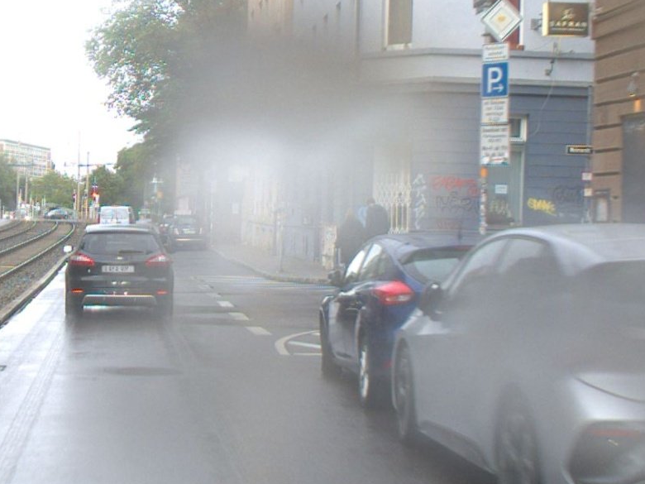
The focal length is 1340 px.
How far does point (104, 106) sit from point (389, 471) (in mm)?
66574

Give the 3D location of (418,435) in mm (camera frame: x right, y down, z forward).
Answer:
(672, 1307, 9652)

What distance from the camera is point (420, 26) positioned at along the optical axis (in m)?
34.1

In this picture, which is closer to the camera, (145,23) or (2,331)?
(2,331)

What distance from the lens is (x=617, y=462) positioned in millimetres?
6484

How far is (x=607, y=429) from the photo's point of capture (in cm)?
650

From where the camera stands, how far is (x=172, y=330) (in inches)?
770

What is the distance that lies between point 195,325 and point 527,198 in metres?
15.4

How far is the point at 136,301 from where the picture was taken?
2082 centimetres

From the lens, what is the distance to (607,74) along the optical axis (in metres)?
17.9

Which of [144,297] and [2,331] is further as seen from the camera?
[144,297]

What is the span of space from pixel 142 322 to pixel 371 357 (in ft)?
32.9

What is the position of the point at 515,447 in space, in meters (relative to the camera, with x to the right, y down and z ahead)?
(0.99, 1.02, 7.17)

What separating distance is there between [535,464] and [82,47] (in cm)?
7278

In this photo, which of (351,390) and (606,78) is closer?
(351,390)

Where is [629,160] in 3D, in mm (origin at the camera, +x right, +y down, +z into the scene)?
(3794, -982, 17286)

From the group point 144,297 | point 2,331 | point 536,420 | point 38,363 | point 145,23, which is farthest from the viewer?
point 145,23

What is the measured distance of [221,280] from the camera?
35531mm

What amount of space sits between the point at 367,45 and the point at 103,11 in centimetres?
4518

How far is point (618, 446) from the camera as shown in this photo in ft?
21.3

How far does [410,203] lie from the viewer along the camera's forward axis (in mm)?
35137

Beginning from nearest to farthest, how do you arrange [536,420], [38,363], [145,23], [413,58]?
1. [536,420]
2. [38,363]
3. [413,58]
4. [145,23]

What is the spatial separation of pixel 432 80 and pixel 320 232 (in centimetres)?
912
